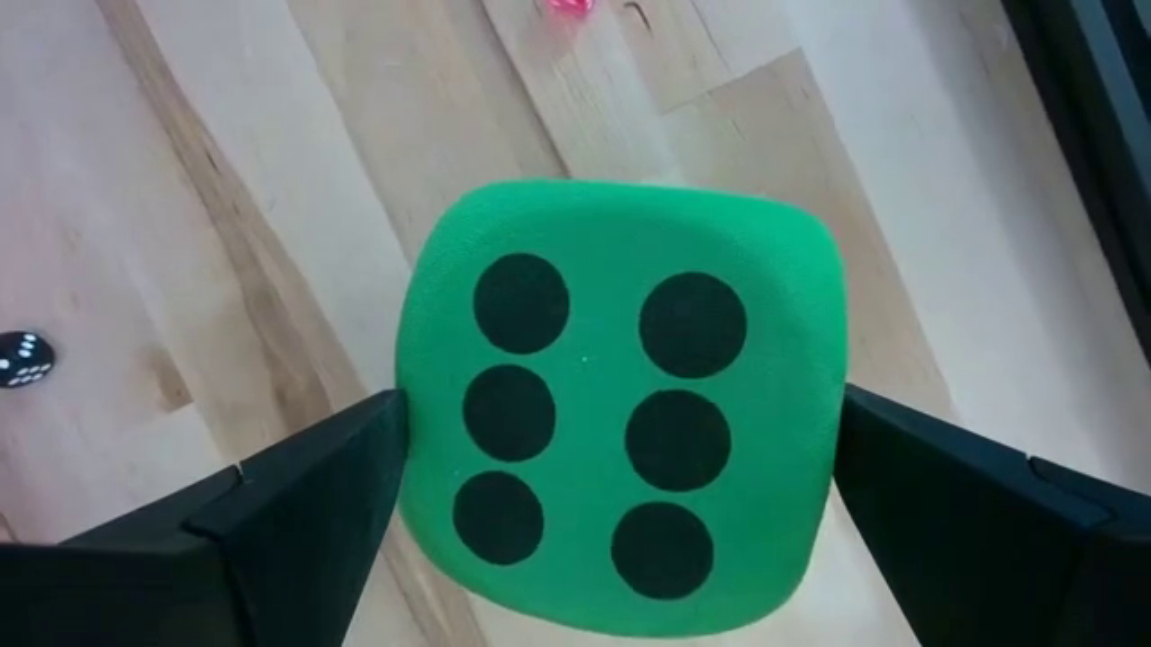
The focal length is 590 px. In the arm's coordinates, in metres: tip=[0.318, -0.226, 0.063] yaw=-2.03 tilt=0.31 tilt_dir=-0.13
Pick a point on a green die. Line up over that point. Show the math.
Green die: at (621, 356)
Where the gripper would land: (628, 421)
Gap right in the image: about -0.001 m
Gap up in the image: about 0.014 m
Image right, in the arm's axes = (cos(yaw), sin(yaw)) = (cos(-2.03), sin(-2.03)) = (-0.443, -0.896)
Image up, in the arm's axes = (-sin(yaw), cos(yaw)) = (0.896, -0.443)
Move = gap right * image right + gap up * image up = -0.001 * (-0.443, -0.896) + 0.014 * (0.896, -0.443) = (0.013, -0.005) m
New position = tip + move = (0.318, -0.226) + (0.013, -0.005) = (0.331, -0.231) m
Distance to move = sqrt(0.013^2 + (-0.005)^2) = 0.014 m
Lined up before the move (within 0.02 m)? 0.014 < 0.02, so yes
